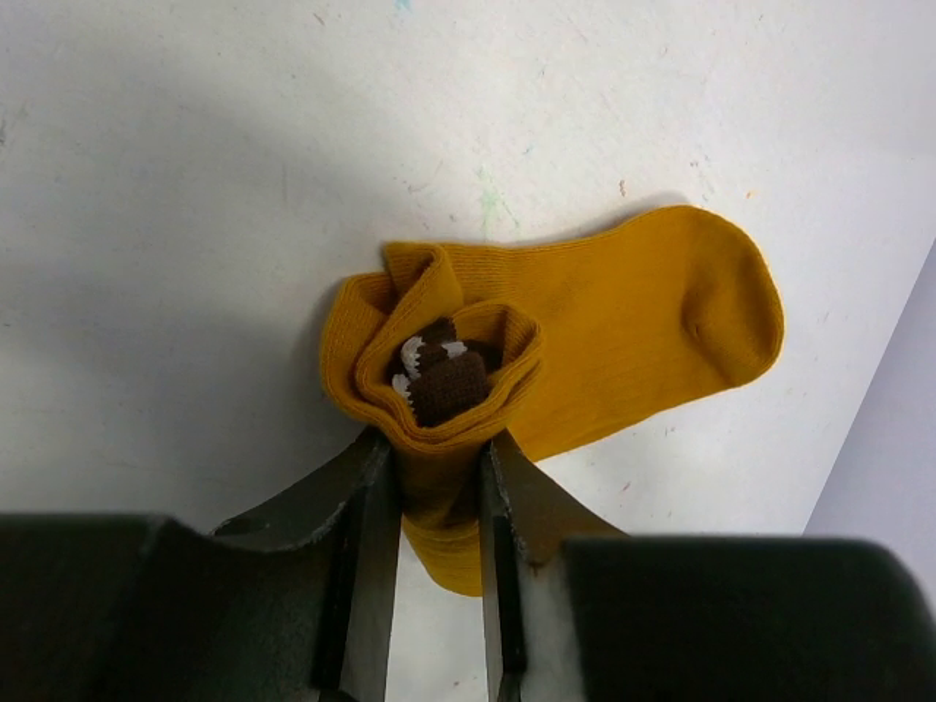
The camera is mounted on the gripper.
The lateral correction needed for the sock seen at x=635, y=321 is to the right.
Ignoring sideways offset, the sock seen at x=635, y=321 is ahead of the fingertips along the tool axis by 2.4 inches.
